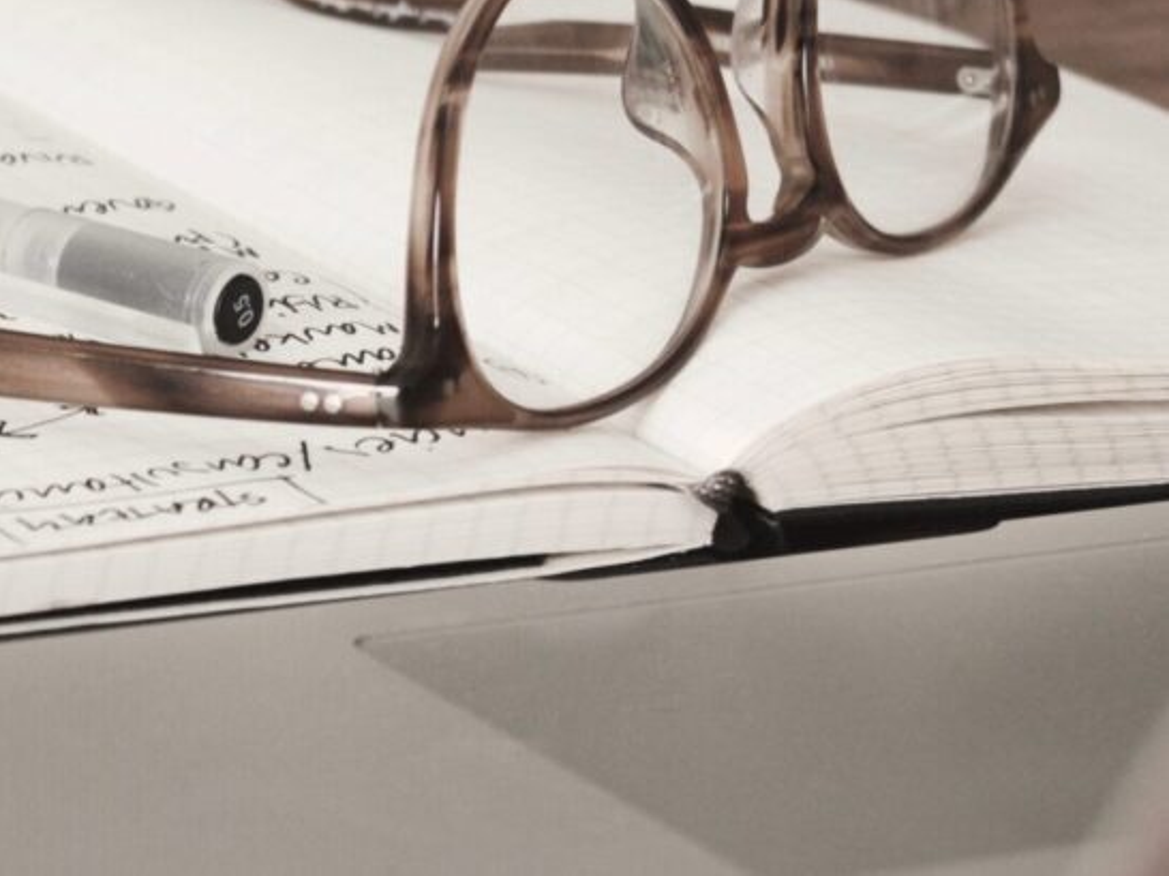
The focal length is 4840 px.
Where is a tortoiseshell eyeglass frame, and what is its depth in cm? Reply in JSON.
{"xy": [433, 288], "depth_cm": 47.6}
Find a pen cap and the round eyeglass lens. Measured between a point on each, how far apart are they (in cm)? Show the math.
Pen cap: at (135, 273), depth ≈ 50.1 cm
Round eyeglass lens: at (583, 187), depth ≈ 53.2 cm
Difference in the image plane ≈ 5.0 cm
Depth difference = 53.2 − 50.1 = 3.1 cm
Distance = √(difference in the image plane² + depth difference²) = √(5.0² + 3.1²) = 5.9 cm
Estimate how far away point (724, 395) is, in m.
0.489
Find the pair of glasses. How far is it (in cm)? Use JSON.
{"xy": [497, 172], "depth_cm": 53.7}
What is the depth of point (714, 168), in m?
0.511
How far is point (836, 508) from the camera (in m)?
0.485
